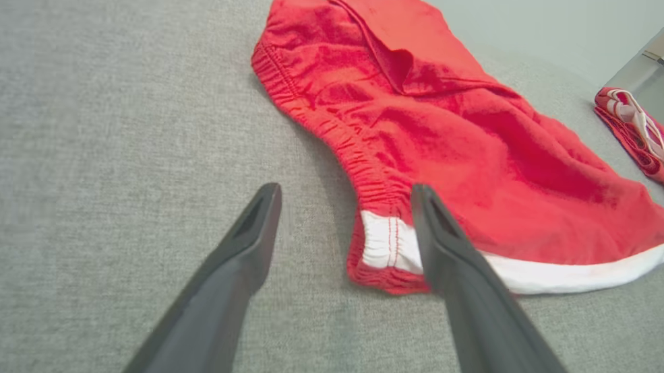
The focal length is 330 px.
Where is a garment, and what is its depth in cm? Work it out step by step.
Position in the image: (445, 126)
Edges: (263, 32), (566, 291)
Span in the image = √((566 − 263)² + (291 − 32)²) = 399 px
True span ≈ 24.4 cm
Depth = focal length × true span / span in the image = 330 × 24.4 / 399 = 20.2 cm
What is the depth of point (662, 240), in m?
0.240
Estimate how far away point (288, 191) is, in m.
0.168
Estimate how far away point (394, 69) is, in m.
0.211
